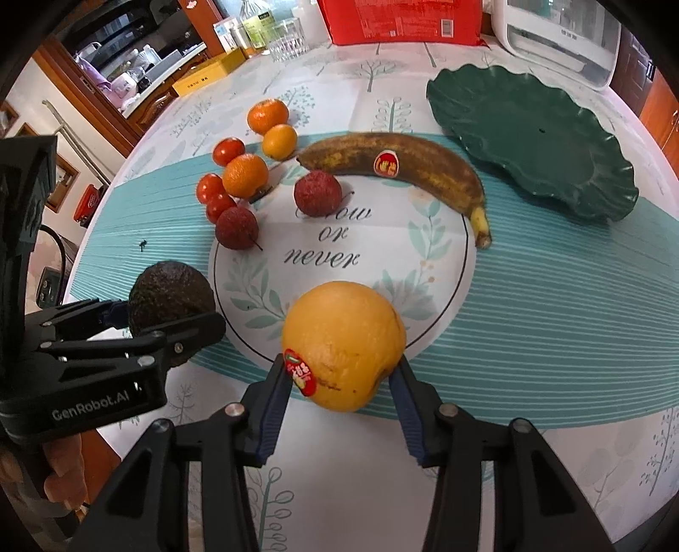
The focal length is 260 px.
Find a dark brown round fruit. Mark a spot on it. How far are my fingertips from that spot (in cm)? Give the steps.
Where the fingertips would meet: pixel (342, 363), depth ≈ 12.9 cm
Dark brown round fruit: pixel (317, 190), depth ≈ 16.5 cm
Forward = object depth - fingertip depth = 16.5 - 12.9 = 3.6 cm
Right of the fingertips ≈ -1.7 cm
Down from the fingertips ≈ -10.4 cm
Distance = √(forward² + right² + down²) = √(3.6² + (-1.7)² + (-10.4)²) = 11.1 cm
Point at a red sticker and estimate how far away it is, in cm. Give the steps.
Position in the image: (296, 367)
Edge pixels: (285, 350), (313, 392)
Apparent span = √((313 - 285)² + (392 - 350)²) = 50 px
Real span ≈ 1.9 cm
Distance from the camera = focal length · real span / apparent span = 260 · 1.9 / 50 = 9.9 cm
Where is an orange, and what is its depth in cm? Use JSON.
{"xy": [246, 173], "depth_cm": 18.3}
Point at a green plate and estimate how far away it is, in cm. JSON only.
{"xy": [517, 123], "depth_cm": 17.1}
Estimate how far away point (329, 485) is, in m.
0.12
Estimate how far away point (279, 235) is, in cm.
18.9
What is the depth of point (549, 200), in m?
0.15
